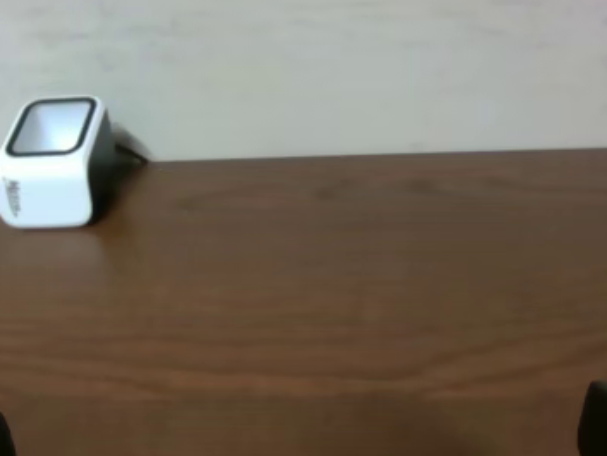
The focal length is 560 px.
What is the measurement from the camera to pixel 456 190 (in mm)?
537

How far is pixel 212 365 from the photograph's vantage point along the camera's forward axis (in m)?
0.342

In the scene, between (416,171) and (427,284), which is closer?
(427,284)

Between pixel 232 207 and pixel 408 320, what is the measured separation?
0.218m

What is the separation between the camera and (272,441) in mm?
292

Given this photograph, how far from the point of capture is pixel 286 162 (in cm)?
61.0

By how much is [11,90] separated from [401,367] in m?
0.507

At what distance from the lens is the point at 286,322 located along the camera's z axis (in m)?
0.376

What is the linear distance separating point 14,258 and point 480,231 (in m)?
0.391

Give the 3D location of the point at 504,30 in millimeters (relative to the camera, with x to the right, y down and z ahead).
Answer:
(196, -193, 557)

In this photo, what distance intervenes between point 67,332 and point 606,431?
1.170 feet

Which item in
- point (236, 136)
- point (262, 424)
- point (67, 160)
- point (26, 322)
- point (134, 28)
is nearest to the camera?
point (262, 424)

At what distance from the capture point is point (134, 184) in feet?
1.886

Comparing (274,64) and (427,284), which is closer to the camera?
(427,284)

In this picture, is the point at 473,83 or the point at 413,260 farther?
the point at 473,83

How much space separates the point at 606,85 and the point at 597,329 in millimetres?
329

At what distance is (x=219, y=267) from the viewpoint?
1.436 feet

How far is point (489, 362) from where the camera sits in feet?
1.112

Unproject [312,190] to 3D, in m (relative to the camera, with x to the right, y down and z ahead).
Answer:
(0.008, -0.037, 0.548)

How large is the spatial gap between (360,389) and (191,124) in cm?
38.3

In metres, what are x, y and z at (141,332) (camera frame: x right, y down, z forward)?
(-0.110, 0.071, 0.372)

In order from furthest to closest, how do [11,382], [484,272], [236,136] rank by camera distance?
[236,136]
[484,272]
[11,382]

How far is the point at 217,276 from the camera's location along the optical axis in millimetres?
426
